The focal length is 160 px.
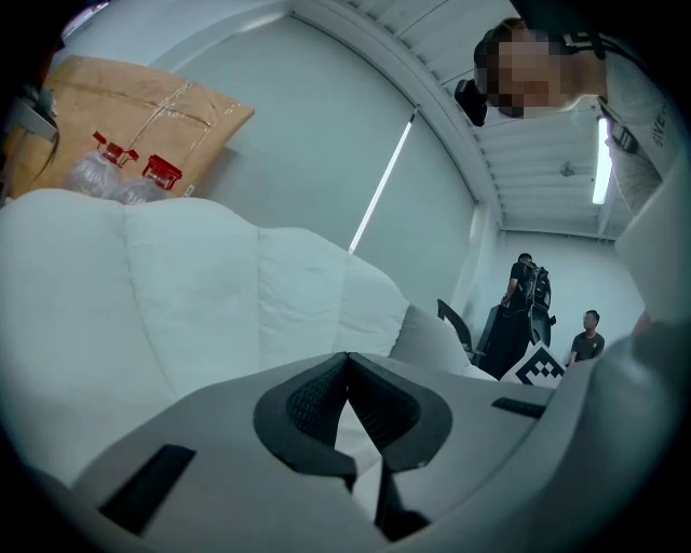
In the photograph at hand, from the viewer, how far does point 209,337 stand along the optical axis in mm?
168

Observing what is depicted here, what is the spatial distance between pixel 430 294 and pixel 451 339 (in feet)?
5.088

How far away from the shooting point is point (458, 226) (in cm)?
200.2

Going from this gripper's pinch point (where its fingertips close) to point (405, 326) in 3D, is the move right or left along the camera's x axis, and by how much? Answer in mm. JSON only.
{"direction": "right", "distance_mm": 159}

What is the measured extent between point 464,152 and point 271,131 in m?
2.459

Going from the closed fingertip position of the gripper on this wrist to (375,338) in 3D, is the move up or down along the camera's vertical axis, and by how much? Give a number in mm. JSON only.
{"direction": "down", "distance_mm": 98}

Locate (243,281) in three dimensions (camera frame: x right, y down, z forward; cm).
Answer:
(-17.3, 1.1, 24.6)

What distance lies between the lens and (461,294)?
2.088 m

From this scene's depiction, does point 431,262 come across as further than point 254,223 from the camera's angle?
Yes

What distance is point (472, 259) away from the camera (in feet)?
6.992

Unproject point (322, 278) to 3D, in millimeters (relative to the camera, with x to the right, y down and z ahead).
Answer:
(-55, 8, 368)

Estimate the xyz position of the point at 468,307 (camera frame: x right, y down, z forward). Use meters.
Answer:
(1.820, 0.489, 2.091)

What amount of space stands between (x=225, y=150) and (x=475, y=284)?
3170mm

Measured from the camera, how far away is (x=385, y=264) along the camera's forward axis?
1.368m

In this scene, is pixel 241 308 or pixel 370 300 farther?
pixel 370 300

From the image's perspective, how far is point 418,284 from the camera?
1.649 m

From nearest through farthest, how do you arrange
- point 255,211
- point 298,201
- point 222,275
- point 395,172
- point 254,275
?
point 222,275
point 254,275
point 255,211
point 298,201
point 395,172

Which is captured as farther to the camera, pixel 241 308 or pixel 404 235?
pixel 404 235

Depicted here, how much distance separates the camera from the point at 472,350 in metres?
0.916

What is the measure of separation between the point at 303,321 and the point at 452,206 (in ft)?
7.888

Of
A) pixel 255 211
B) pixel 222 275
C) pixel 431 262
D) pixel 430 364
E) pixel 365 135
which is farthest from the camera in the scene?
pixel 431 262

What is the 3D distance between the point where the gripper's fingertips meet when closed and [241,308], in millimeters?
210

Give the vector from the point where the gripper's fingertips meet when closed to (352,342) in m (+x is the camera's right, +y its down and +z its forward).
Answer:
(0.005, 0.099, 0.237)

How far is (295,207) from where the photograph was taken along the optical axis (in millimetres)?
932

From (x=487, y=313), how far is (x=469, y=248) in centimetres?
159.7

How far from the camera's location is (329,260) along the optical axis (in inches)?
16.37

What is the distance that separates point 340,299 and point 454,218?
89.42 inches
